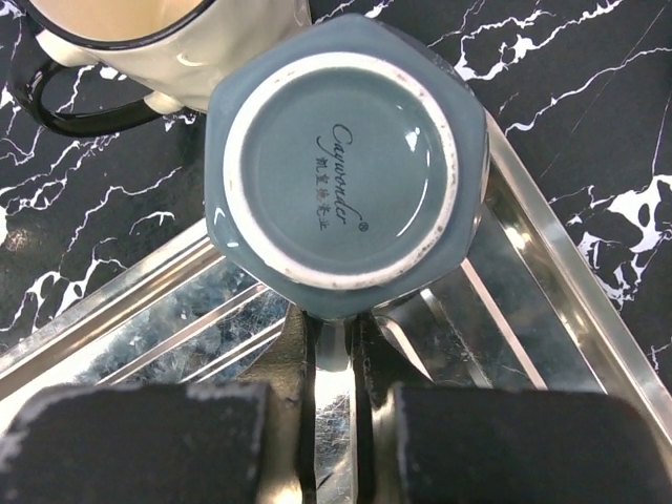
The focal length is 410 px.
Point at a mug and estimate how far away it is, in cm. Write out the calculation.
Pixel: (347, 139)
Edge pixels: (210, 235), (478, 101)
Span in pixels = √((478 − 210)² + (235 − 101)²) = 300 px
True span ≈ 6.2 cm
Distance = focal length × true span / span in pixels = 410 × 6.2 / 300 = 8.5 cm
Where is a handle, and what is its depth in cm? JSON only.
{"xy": [34, 68], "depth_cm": 14.1}
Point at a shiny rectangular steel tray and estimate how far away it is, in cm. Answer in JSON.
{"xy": [523, 317], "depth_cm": 19.0}
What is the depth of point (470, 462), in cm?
3.0
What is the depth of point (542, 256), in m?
0.19
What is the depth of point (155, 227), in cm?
21.7
